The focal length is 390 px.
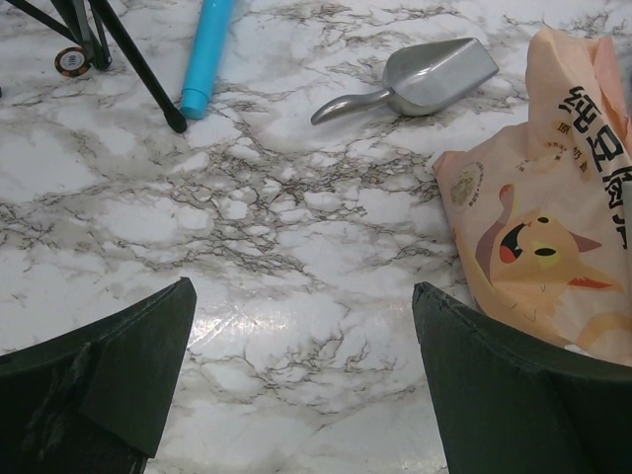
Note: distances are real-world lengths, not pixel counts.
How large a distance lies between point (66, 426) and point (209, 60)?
0.426m

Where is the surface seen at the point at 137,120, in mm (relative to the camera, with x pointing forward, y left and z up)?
(427, 201, 135)

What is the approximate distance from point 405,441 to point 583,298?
0.642ft

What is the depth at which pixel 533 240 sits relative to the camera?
28.7cm

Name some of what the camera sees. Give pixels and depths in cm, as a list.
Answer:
- blue tube (205, 54): 42.2 cm
- silver scoop (425, 79): 44.8 cm

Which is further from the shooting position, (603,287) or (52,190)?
(52,190)

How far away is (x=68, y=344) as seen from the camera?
0.087 metres

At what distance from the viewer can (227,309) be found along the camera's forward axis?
0.376 meters

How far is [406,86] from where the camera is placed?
0.439 m

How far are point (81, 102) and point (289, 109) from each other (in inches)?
9.20

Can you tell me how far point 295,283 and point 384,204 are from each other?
0.422 feet

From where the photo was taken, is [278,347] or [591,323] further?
[278,347]

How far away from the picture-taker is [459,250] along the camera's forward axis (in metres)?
0.371

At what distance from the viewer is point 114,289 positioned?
374 mm

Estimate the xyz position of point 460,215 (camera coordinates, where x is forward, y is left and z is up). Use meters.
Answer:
(0.364, -0.134, 0.025)

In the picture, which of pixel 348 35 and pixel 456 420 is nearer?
pixel 456 420

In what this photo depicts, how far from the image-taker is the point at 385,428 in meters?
0.355

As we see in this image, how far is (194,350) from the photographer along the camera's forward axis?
0.363 m
